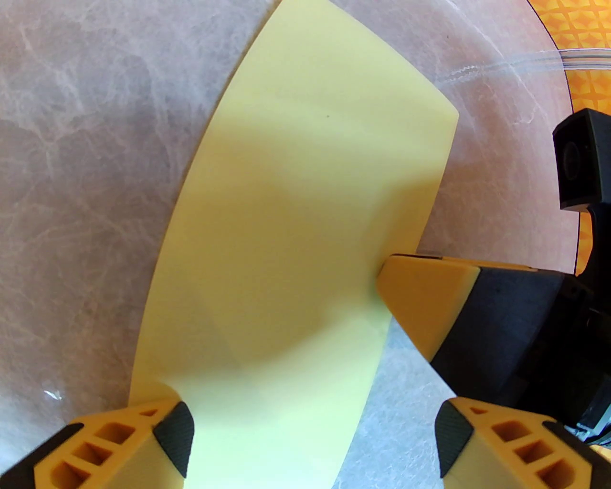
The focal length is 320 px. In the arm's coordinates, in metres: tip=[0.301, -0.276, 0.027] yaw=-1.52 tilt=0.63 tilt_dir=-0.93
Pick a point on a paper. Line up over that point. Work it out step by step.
Paper: pixel (315, 175)
Where the gripper would land: (260, 380)
Gap right in the picture ≈ 0.021 m
Gap up in the picture ≈ 0.070 m
Picture right, in the arm's axes = (cos(yaw), sin(yaw)) = (cos(-1.52), sin(-1.52)) = (0.051, -0.999)
Picture up, in the arm's axes = (-sin(yaw), cos(yaw)) = (0.999, 0.051)
Move = gap right × picture right + gap up × picture up = 0.021 × (0.051, -0.999) + 0.070 × (0.999, 0.051) = (0.071, -0.017) m
New position = tip + move = (0.301, -0.276) + (0.071, -0.017) = (0.372, -0.293) m
Length of the move = √(0.071² + (-0.017)²) = 0.073 m
Lined up before moving (within 0.02 m)? 0.073 ≥ 0.02, so no
